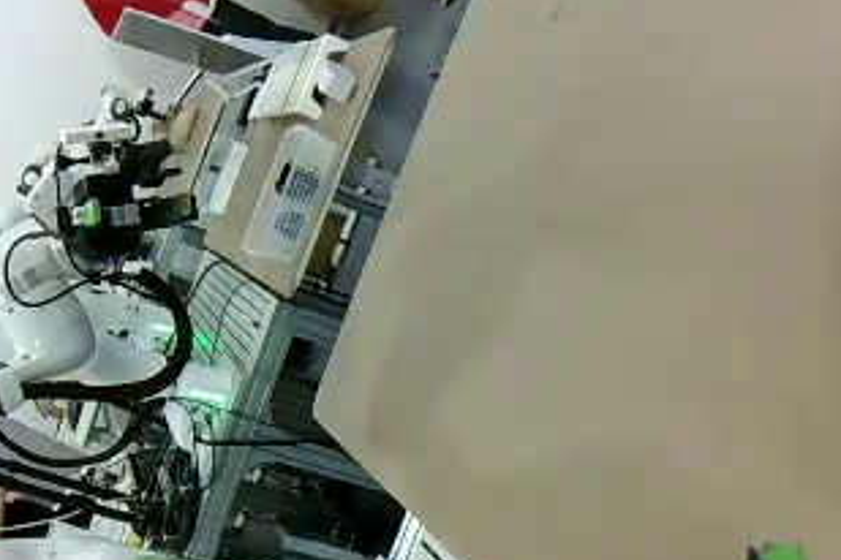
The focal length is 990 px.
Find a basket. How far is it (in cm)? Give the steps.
Pixel: (278, 232)
Edges: (270, 256), (318, 135)
Size in the image = √((318 − 270)² + (256 − 135)²) = 130 px
Real size ≈ 28.9 cm
Depth = focal length × real size / size in the image = 990 × 28.9 / 130 = 220.1 cm
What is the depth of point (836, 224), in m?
0.53
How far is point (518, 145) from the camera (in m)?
0.93
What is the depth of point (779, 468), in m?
0.51
